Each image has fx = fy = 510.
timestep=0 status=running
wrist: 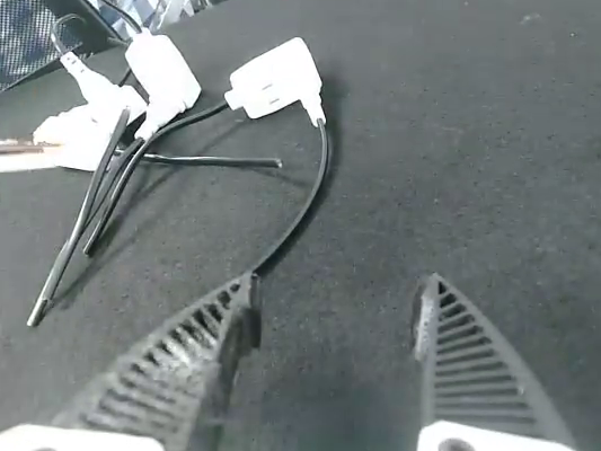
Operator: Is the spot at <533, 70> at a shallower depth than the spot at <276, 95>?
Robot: yes
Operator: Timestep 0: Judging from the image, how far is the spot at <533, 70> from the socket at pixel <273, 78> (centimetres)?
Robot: about 13.2 centimeters
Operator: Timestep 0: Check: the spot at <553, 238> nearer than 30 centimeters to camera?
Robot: yes
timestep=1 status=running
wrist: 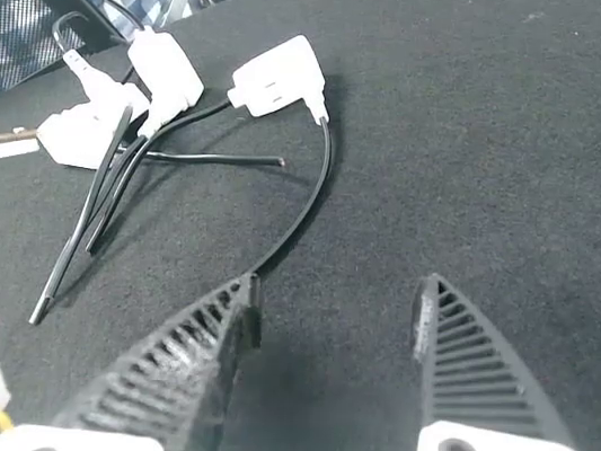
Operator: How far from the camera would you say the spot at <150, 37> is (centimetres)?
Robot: about 30.4 centimeters
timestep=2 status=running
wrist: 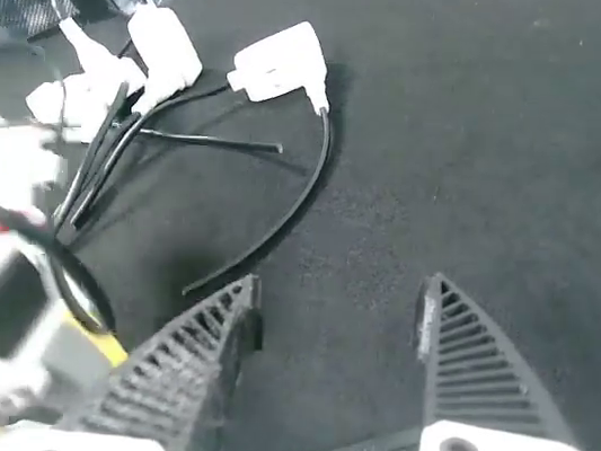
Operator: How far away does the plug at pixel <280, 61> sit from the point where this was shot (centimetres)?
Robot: about 27.4 centimeters
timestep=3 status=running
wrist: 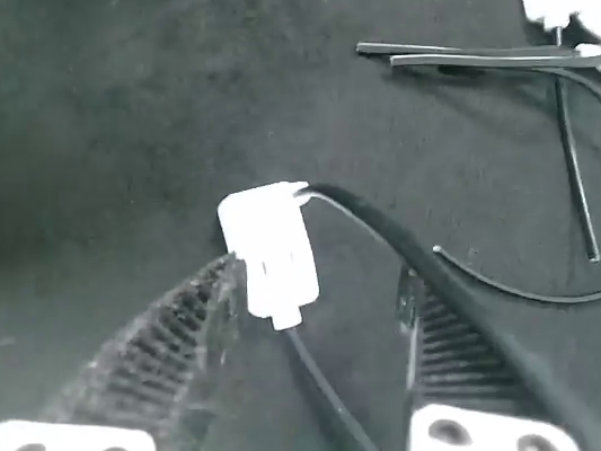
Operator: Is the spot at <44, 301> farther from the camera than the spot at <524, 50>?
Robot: no
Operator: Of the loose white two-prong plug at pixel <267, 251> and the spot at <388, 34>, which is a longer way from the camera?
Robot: the spot at <388, 34>
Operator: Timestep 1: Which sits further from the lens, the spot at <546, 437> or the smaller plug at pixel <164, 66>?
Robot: the smaller plug at pixel <164, 66>
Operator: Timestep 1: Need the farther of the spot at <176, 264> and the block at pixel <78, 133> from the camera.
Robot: the block at pixel <78, 133>
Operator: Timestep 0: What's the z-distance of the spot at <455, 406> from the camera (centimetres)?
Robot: about 9.0 centimeters
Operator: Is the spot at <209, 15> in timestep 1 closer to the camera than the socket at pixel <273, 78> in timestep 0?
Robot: no
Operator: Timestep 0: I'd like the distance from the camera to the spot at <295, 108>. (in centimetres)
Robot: about 29.5 centimeters
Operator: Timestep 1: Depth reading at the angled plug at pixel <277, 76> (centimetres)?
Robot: about 28.2 centimeters
